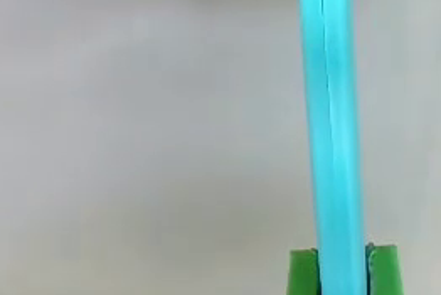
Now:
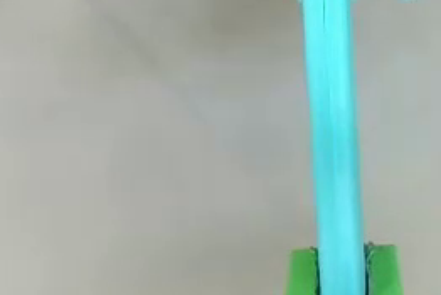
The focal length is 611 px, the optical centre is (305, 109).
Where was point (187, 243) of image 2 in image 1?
out of view
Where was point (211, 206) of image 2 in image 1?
out of view
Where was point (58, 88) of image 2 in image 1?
out of view
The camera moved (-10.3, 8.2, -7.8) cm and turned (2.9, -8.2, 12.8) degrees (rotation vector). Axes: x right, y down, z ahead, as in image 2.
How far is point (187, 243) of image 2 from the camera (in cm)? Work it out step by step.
Same point in image 1: out of view, so can't triangulate
Depth by eye ~ 39.5 cm
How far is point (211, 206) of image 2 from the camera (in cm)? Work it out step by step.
Same point in image 1: out of view, so can't triangulate
Depth by eye ~ 39.7 cm
